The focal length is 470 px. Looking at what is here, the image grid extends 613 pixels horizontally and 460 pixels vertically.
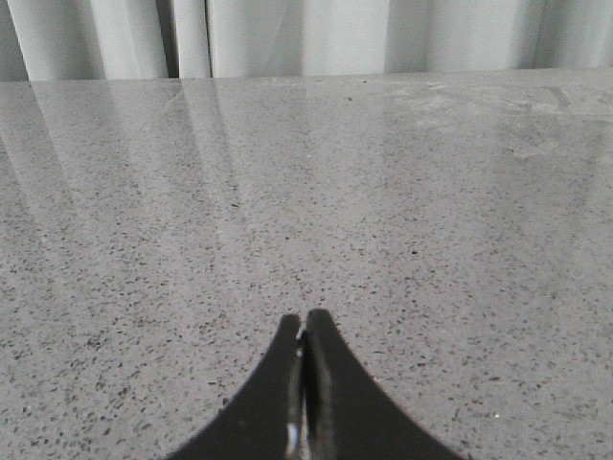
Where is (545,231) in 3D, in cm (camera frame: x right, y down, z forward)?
(14.2, 0.7, 27.9)

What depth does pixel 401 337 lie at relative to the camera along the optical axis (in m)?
0.21

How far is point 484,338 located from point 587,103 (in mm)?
382

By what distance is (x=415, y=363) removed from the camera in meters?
0.20

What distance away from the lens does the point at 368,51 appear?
614mm

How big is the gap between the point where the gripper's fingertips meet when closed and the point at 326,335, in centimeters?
1.9

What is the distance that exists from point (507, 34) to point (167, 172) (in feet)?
1.54

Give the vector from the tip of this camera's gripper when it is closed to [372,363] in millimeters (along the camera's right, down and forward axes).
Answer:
(26, 28, 81)

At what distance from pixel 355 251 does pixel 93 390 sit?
14.7 cm

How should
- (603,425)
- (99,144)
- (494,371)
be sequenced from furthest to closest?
(99,144) → (494,371) → (603,425)

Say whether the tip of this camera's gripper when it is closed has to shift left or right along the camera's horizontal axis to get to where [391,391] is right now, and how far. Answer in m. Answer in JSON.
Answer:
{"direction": "right", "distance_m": 0.031}

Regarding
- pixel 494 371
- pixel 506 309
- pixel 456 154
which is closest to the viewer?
pixel 494 371

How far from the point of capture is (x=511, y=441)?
165 mm

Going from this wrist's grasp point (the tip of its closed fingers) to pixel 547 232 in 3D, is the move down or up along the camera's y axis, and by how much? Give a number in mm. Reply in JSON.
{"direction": "up", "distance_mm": 24}

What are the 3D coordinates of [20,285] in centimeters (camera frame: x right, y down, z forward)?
(-15.1, 3.5, 25.4)

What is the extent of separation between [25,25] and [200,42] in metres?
0.23

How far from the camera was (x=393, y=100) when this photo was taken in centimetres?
52.1

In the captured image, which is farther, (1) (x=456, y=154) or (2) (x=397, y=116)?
(2) (x=397, y=116)

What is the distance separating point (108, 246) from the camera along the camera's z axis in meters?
0.28

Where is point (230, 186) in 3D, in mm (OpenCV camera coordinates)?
(-54, -24, 348)

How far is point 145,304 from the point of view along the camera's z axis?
23.6 centimetres

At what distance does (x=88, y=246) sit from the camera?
0.931ft

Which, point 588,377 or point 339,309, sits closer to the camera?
point 588,377

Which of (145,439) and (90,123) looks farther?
(90,123)

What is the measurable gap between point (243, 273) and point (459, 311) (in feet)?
0.36

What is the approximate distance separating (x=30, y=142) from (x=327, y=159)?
11.11 inches

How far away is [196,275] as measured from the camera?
0.26 m
